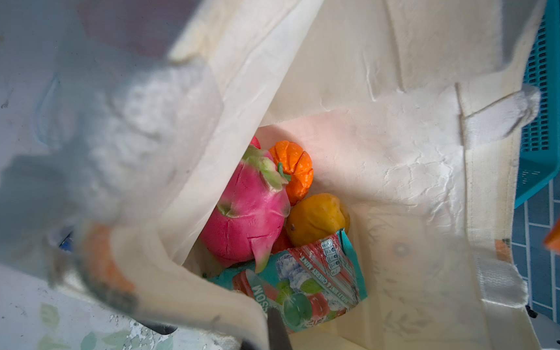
Point (232, 67) and point (488, 328): distance? Use a full sentence. -> Measured in 3D, the distance from point (232, 67) to point (488, 328) is 304 millimeters.
how far away is point (232, 67) from the camera in this shot
Use a full sentence. -> Measured from the camera, point (232, 67) is 62 millimeters away.
What's the depth of point (72, 75) in this frame? Use a full sentence. -> The scene depth at point (72, 75) is 233 millimeters.
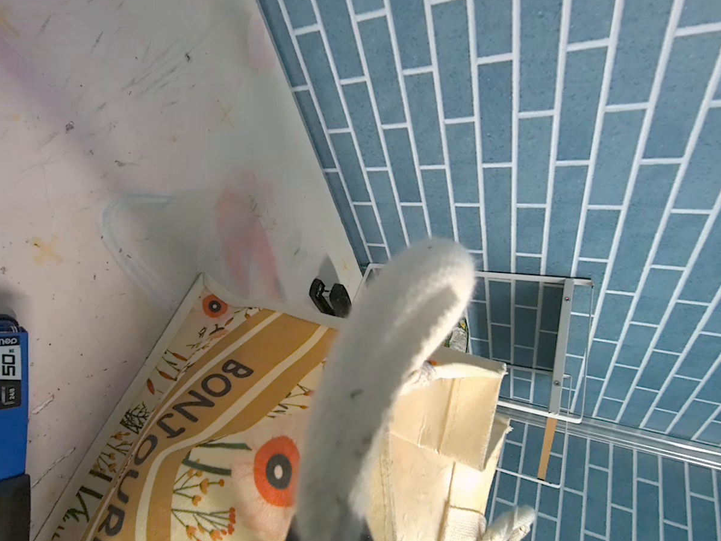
Point (675, 94) and point (87, 229): distance? Use a full sentence. -> Measured in 3D, the distance from point (675, 94) to point (87, 229) is 529 millimeters.
how far away is point (675, 94) from the camera in this shot
Use a full sentence. -> Measured from the camera, point (675, 94) is 414 millimeters away.
What's the depth of point (350, 188) in this frame? Use a full sentence. -> The scene depth at point (350, 188) is 653 millimeters.
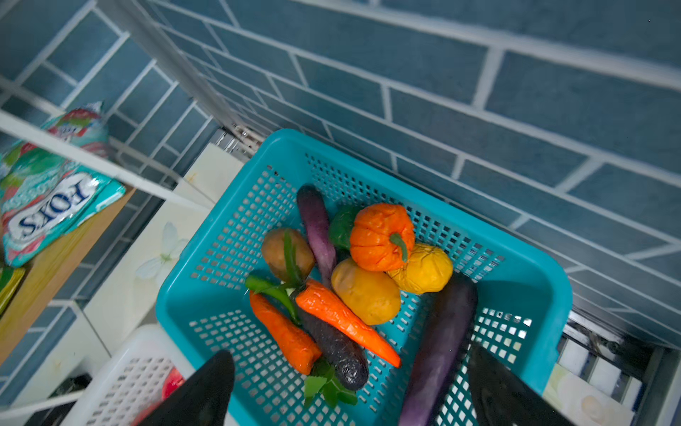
Point (589, 39) and point (389, 80): distance? Use a full sentence. -> Measured in 3D, the distance from point (589, 39) to point (389, 80) is 101 millimeters.
how far away is point (589, 39) from the camera in this shot
Use a full sentence. -> Measured from the camera, point (589, 39) is 88 millimeters away.
What's the depth of point (299, 405) in this frame? Use a full sentence. -> The scene depth at point (299, 405) is 256 millimeters.
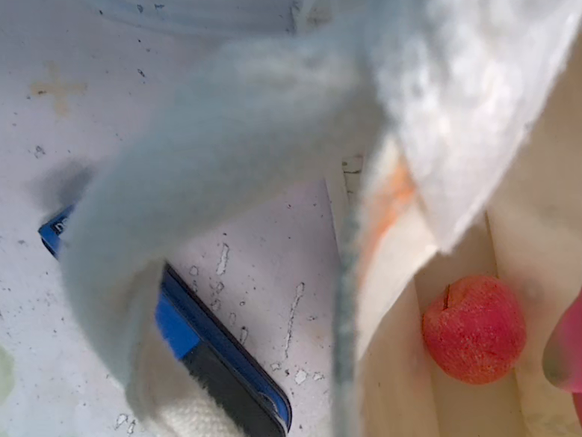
Point (40, 254) and point (163, 84): distance? Use a full sentence. -> Measured in 3D, the distance from point (40, 254) to point (163, 84) is 102 millimeters.
how far away is point (10, 143) from the camera in this shot
Use a full sentence. -> Measured from the camera, point (10, 143) is 296 millimeters away.
What's the depth of point (14, 408) in this frame? Use a full sentence. -> The scene depth at point (14, 408) is 288 millimeters.
